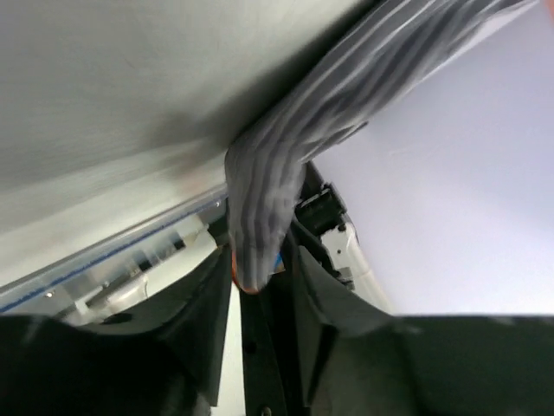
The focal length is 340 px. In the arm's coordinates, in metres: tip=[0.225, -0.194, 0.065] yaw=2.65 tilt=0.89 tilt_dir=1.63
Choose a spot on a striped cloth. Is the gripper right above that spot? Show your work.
Striped cloth: pixel (439, 28)
Going straight down, the gripper lands at: (241, 216)
Error right in the picture ≈ 0.101 m
Error up in the picture ≈ 0.020 m
Picture right, in the arm's axes = (cos(yaw), sin(yaw)) = (cos(2.65), sin(2.65)) = (-0.882, 0.472)
Picture up, in the arm's axes = (-sin(yaw), cos(yaw)) = (-0.472, -0.882)
Move = error right * picture right + error up * picture up = 0.101 * (-0.882, 0.472) + 0.020 * (-0.472, -0.882) = (-0.099, 0.030) m
New position = tip + move = (0.225, -0.194) + (-0.099, 0.030) = (0.126, -0.164) m
Distance to move = sqrt((-0.099)^2 + 0.030^2) = 0.103 m
Lined up (within 0.02 m)? 0.103 >= 0.02, so no
